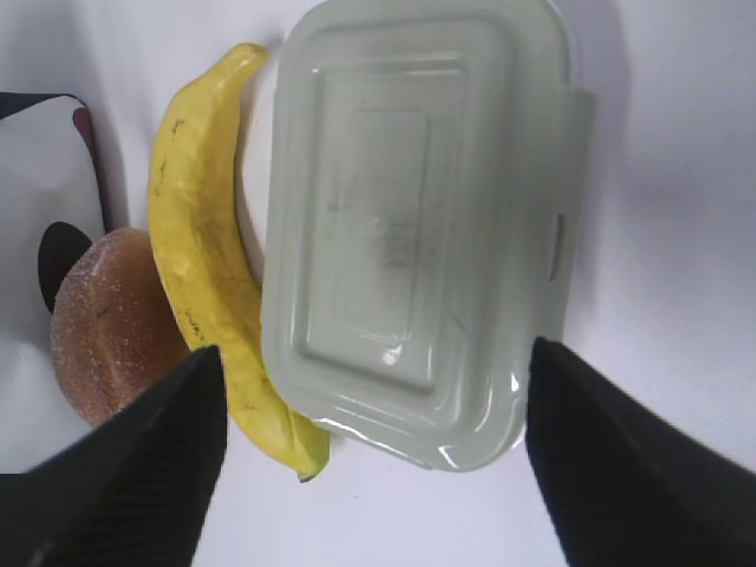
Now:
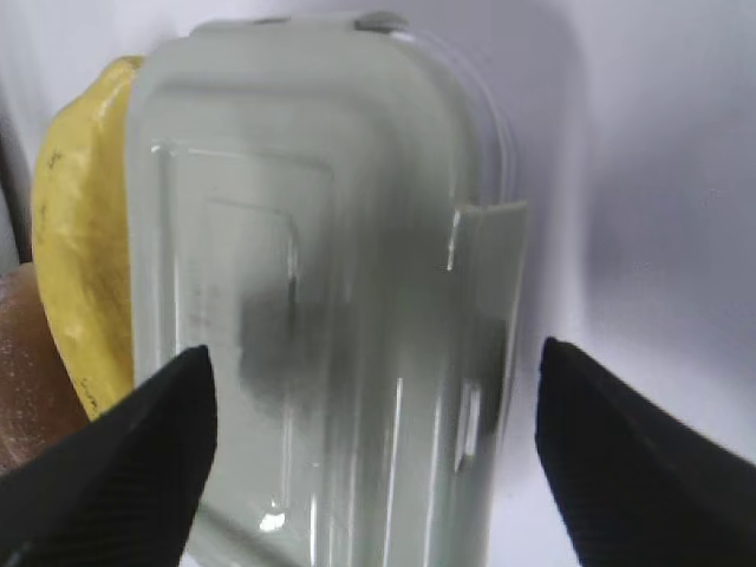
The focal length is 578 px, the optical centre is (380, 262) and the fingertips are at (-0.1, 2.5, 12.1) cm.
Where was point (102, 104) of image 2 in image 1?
[221, 80]
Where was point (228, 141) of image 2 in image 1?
[382, 58]
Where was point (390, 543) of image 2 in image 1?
[499, 338]
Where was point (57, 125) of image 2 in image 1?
[181, 97]
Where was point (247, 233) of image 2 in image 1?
[390, 129]
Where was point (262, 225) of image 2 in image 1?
[402, 122]
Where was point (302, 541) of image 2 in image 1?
[421, 361]
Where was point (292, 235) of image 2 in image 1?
[426, 125]
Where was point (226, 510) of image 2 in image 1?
[348, 356]
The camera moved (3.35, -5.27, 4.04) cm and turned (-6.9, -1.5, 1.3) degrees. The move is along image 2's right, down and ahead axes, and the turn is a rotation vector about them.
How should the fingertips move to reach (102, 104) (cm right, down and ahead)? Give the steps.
Match in image 1: (221, 80)
Lens distortion: small
Corrected for the turn = (221, 80) rotated by (6.9, 1.5, -1.3) degrees = (225, 5)
Disparity in x = 225 - 102 = 123 px
Pixels from centre = 225 - 380 = -155 px
Depth = (focal length * move right - pixels from centre * move ahead) / disparity = (578 * 3.35 - (-155) * 4.04) / 123 = (1936.3 - (-626.2)) / 123 = 2562.5 / 123 = 20.8 cm
Right of the camera = (x - centre x) * depth / focal length = (102 - 380) * 20.8 / 578 = -10.0 cm
Down from the camera = (y - centre y) * depth / focal length = (104 - 262) * 20.8 / 578 = -5.7 cm
From the fingertips = (right, down, depth) - fingertips = (-10.0, -5.7, 20.8) - (-0.1, 2.5, 12.1) = (-9.9, -8.2, 8.7) cm
Would the fingertips close on that exact spot? no
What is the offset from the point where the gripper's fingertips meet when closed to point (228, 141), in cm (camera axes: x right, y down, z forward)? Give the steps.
Match in image 1: (382, 58)
Lens distortion: small
Corrected for the turn = (382, 58) rotated by (6.9, 1.5, -1.3) degrees = (392, -24)
Disparity in y = -24 - 141 = -165 px
Pixels from centre = -24 - 262 = -286 px
Depth = (focal length * move down - pixels from centre * move ahead) / disparity = (578 * (-5.27) - (-286) * 4.04) / (-165) = (-3046.06 - (-1155.44)) / (-165) = -1890.62 / (-165) = 11.5 cm
Right of the camera = (x - centre x) * depth / focal length = (228 - 380) * 11.5 / 578 = -3.0 cm
Down from the camera = (y - centre y) * depth / focal length = (141 - 262) * 11.5 / 578 = -2.4 cm
From the fingertips = (right, down, depth) - fingertips = (-3.0, -2.4, 11.5) - (-0.1, 2.5, 12.1) = (-2.9, -4.9, -0.6) cm
Would the fingertips close on that exact spot? no
